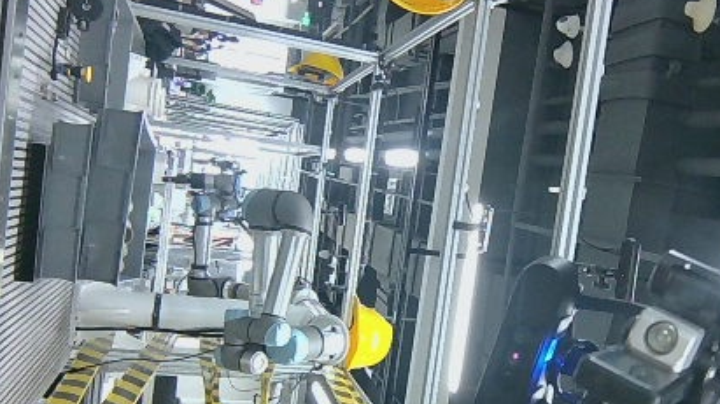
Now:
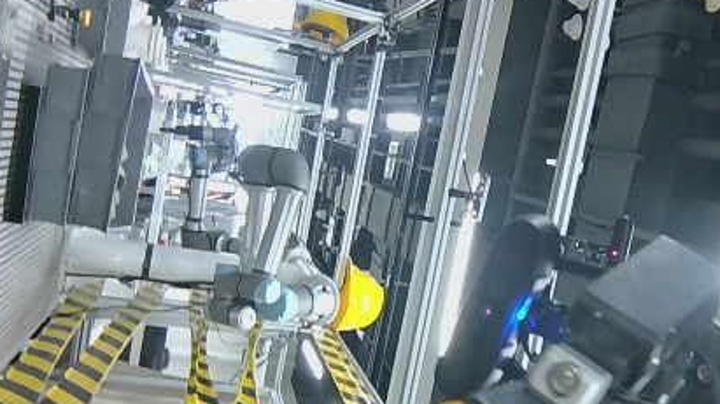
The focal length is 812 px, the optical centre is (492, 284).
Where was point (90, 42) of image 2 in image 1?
[91, 98]
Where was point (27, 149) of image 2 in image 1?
[35, 207]
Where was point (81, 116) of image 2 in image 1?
[87, 171]
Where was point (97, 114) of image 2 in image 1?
[102, 169]
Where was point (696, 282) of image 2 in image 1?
moved
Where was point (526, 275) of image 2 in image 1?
moved
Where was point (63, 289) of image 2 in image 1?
[75, 344]
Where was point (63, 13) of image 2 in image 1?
[65, 71]
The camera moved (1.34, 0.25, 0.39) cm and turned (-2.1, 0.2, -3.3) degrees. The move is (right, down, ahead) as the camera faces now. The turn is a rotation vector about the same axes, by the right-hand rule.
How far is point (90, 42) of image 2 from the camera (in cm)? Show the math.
In image 1: (91, 98)
Lens distortion: small
Corrected for the turn = (91, 98) rotated by (2.1, -0.2, 3.3) degrees = (96, 43)
Disparity in x = 96 − 90 = 6 px, too small to triangulate
Depth by eye ≈ 202.7 cm
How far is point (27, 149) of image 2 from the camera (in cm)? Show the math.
In image 1: (35, 207)
Lens distortion: small
Corrected for the turn = (35, 207) rotated by (2.1, -0.2, 3.3) degrees = (35, 150)
Disparity in x = 35 − 27 = 8 px, too small to triangulate
Depth by eye ≈ 170.2 cm
